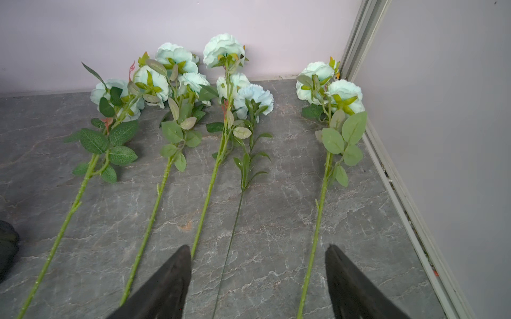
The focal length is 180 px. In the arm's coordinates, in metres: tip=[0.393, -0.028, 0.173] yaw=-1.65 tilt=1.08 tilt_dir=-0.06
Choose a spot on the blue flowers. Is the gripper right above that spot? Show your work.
Blue flowers: at (224, 51)
Where the gripper would land: (260, 277)
Offset right in the picture: about -0.063 m
Offset up in the picture: about 0.312 m
Picture right, in the arm's axes = (cos(yaw), sin(yaw)) = (cos(-1.65), sin(-1.65)) = (-0.079, -0.997)
Picture up, in the arm's axes = (-sin(yaw), cos(yaw)) = (0.997, -0.079)
Move = offset right * picture right + offset up * picture up = -0.063 * (-0.079, -0.997) + 0.312 * (0.997, -0.079) = (0.316, 0.038) m
New position = tip + move = (0.393, -0.028) + (0.316, 0.038) = (0.709, 0.010) m
Distance to move = sqrt(0.316^2 + 0.038^2) = 0.318 m
Lined up (within 0.02 m)? 0.318 >= 0.02, so no
